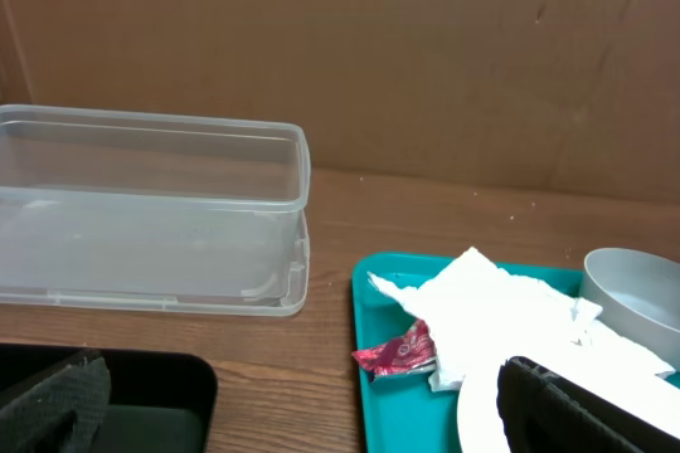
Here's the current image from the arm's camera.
Could you work out the full three-part move from my fingertips to the teal tray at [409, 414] (inches)? Answer in JSON. Use signs: + is left and up and forward. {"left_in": -2.7, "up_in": -6.2, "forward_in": 4.6}
Please find the distance between the white napkin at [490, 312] and the gripper's fingertips. Answer in inches. Answer in JSON. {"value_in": 11.2}
